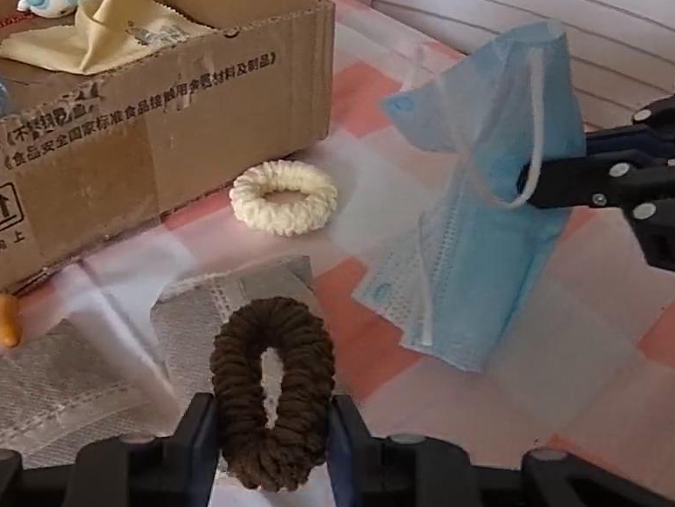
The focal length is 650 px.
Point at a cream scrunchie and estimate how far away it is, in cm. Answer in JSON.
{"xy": [284, 195], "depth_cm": 29.9}
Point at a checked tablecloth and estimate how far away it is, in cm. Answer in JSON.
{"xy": [674, 366], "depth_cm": 22.7}
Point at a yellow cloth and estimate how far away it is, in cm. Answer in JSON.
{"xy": [98, 37], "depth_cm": 32.5}
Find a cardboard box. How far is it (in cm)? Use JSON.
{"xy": [71, 183], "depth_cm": 23.9}
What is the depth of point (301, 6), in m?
0.286
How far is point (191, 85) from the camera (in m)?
0.246
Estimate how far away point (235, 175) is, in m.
0.294
